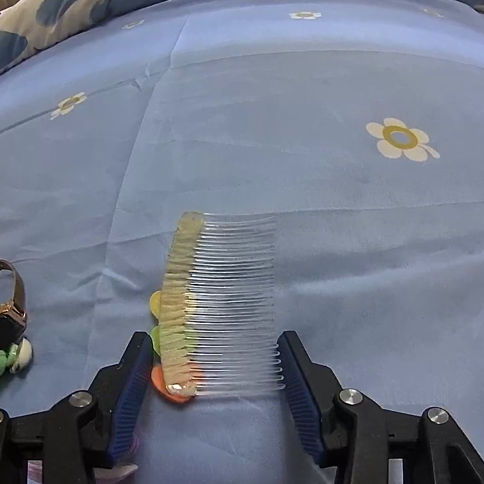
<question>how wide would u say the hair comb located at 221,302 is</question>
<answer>5.5cm</answer>
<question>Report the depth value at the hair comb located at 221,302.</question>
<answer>13.5cm</answer>
